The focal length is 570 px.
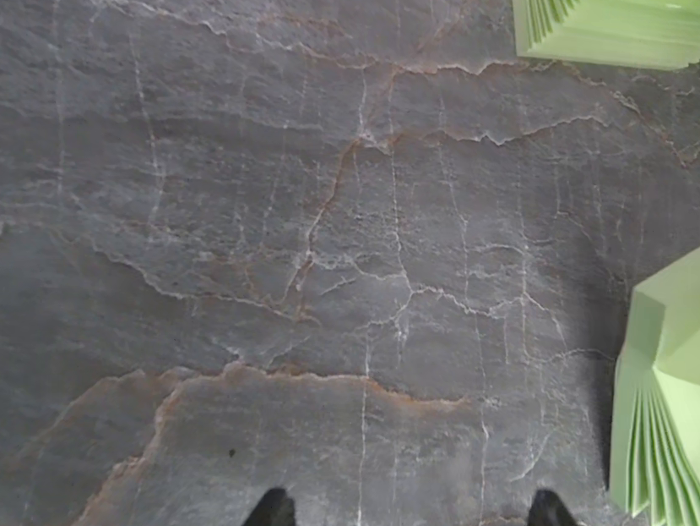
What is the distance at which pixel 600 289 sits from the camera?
0.19 m

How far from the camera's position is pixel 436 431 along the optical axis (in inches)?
6.43

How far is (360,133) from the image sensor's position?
155 mm

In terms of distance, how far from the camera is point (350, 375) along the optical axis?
154 millimetres

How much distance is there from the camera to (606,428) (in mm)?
187

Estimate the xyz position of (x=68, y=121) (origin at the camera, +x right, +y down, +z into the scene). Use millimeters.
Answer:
(-61, -30, 129)

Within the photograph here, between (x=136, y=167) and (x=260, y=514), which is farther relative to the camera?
(x=136, y=167)

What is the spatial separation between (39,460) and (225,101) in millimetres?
84

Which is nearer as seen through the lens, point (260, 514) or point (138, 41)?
point (260, 514)

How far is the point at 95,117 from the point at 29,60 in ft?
0.06

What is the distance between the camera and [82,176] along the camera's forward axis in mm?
130

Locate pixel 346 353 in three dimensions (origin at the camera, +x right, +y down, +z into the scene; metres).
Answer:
(0.000, 0.021, 0.153)

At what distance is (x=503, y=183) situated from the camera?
0.17 metres

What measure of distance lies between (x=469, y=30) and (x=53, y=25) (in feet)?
0.37

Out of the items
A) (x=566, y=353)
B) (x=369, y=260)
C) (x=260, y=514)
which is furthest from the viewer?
(x=566, y=353)

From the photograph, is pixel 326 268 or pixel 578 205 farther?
pixel 578 205

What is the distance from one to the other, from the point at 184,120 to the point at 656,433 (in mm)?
157

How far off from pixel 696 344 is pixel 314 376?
118mm

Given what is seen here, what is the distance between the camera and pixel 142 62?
134mm

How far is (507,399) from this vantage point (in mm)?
172

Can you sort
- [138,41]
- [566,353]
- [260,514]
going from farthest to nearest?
[566,353], [138,41], [260,514]

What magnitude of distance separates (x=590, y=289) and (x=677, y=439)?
0.158 feet

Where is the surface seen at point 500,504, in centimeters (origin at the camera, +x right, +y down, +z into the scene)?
(4.5, 6.6, 17.1)
